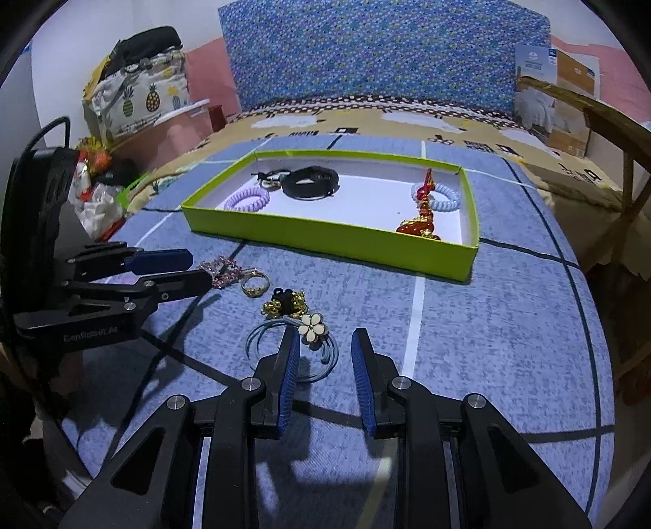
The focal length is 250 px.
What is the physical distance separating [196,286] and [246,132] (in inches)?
35.13

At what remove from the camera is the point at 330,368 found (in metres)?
0.13

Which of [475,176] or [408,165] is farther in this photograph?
[475,176]

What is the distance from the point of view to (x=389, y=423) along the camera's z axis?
6.4 cm

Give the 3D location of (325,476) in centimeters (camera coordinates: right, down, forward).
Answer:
(0.1, 9.7, 9.0)

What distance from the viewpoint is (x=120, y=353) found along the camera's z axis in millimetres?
143

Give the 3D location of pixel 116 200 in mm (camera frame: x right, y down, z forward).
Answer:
(-864, -301, 743)

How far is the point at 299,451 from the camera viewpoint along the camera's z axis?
101mm

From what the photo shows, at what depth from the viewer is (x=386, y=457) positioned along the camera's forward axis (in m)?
0.09

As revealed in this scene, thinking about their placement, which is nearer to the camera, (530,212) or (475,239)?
(475,239)

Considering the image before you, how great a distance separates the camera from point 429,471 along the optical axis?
0.04m

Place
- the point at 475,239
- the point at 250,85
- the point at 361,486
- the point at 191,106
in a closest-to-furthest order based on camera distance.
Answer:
the point at 361,486 < the point at 475,239 < the point at 191,106 < the point at 250,85

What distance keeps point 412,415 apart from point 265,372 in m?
0.05

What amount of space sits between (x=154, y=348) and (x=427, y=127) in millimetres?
940

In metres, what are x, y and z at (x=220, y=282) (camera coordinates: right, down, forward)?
(-0.081, 0.007, 0.183)

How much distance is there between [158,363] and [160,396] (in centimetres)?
2.6

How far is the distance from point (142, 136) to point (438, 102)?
5.001ft

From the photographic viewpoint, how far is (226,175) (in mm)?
286

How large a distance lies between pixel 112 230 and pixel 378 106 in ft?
4.38

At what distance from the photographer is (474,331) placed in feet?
0.45

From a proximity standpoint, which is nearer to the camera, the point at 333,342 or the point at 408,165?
the point at 333,342

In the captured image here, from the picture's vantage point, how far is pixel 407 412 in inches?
2.54

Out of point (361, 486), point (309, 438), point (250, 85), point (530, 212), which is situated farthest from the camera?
point (250, 85)
